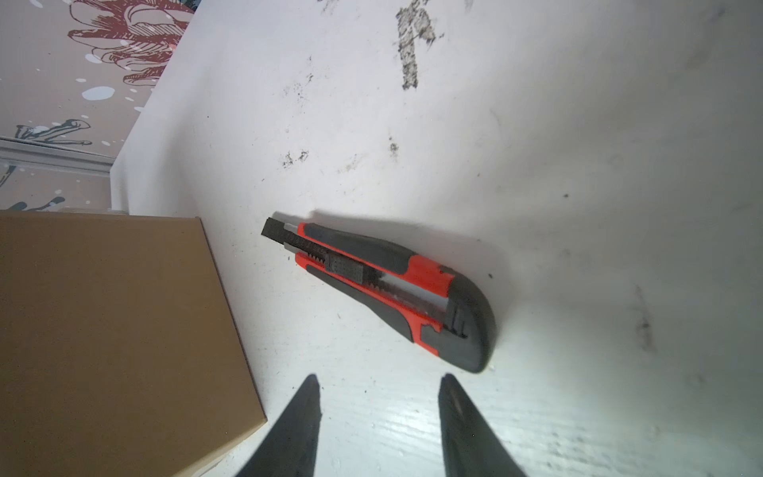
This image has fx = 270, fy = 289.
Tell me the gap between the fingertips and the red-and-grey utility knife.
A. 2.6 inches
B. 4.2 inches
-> A
